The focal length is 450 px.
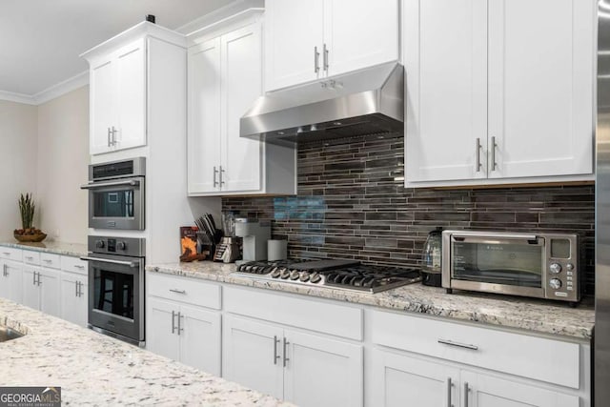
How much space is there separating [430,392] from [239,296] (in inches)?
44.7

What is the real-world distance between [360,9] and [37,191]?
519 cm

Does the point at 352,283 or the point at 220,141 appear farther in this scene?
the point at 220,141

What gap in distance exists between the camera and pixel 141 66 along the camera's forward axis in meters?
3.17

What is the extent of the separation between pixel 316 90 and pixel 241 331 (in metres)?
1.37

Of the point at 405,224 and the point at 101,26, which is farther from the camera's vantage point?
the point at 101,26

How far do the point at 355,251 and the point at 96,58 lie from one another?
8.32 feet

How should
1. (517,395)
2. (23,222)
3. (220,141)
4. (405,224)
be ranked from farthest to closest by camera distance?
(23,222)
(220,141)
(405,224)
(517,395)

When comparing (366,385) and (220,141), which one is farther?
(220,141)

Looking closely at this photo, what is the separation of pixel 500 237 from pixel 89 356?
60.6 inches

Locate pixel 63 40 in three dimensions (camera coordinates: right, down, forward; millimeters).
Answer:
(-2137, -1441, 4004)

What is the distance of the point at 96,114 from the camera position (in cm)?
358

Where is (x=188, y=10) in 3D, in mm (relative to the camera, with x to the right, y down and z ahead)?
(-891, -1469, 3455)

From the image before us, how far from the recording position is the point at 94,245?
3504 millimetres

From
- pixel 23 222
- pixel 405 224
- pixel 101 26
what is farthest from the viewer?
pixel 23 222

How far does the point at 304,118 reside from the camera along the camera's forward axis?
237 cm

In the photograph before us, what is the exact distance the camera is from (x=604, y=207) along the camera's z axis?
135cm

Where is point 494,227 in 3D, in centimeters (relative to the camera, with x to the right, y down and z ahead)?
(93, 12, 223)

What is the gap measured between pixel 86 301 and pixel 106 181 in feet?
3.51

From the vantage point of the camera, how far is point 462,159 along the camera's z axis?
200cm

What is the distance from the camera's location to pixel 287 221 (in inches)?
125

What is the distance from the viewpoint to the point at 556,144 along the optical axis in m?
1.77

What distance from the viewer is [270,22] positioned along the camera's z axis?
8.89ft
